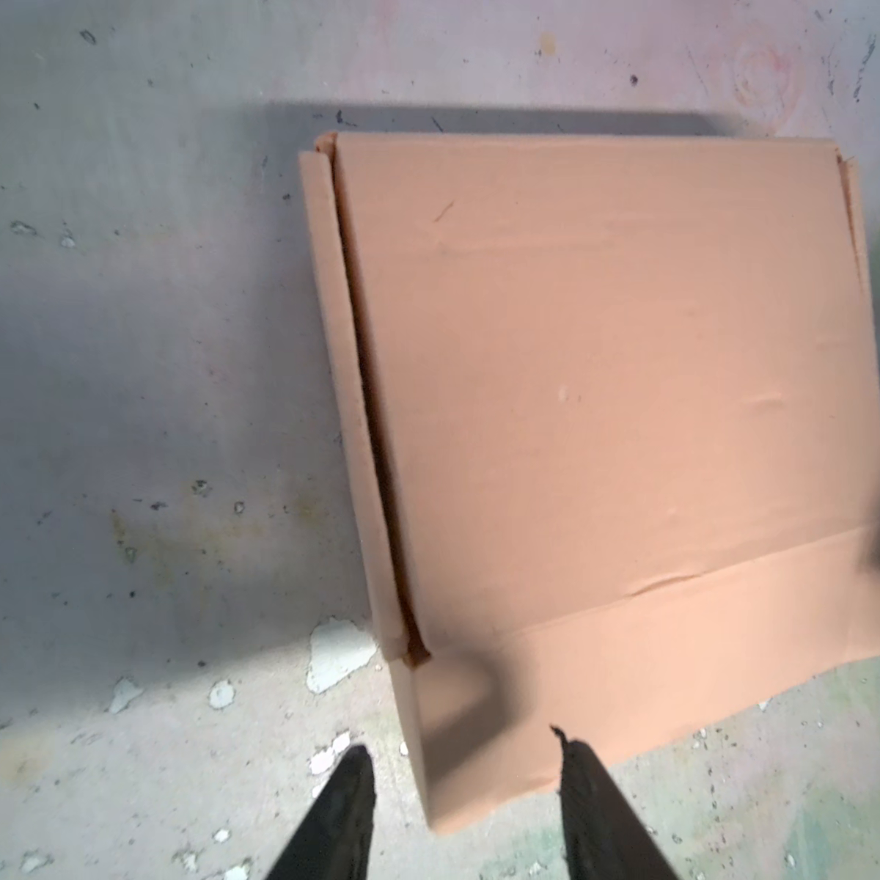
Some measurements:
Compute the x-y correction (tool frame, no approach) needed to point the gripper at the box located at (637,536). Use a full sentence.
Along its own axes, the gripper should go toward the box by 1.6 inches to the right and 0.9 inches up.
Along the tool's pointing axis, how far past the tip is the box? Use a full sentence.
The axial distance from the jaws to the box is 1.4 inches.
